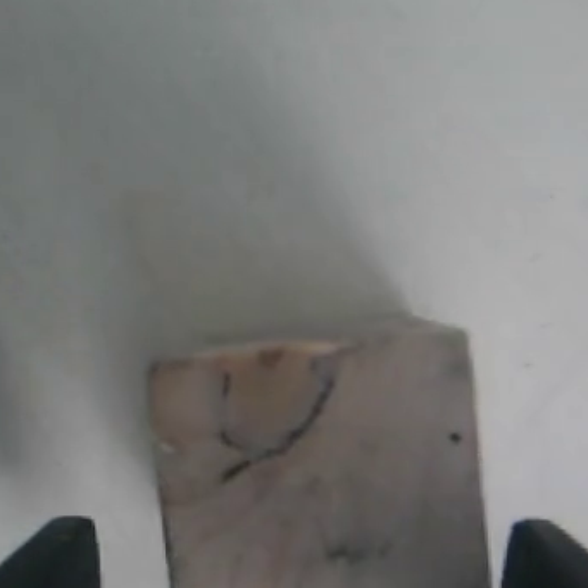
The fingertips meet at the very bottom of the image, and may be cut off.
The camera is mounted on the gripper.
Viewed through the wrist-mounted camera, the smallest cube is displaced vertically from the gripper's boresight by 1.7 centimetres up.
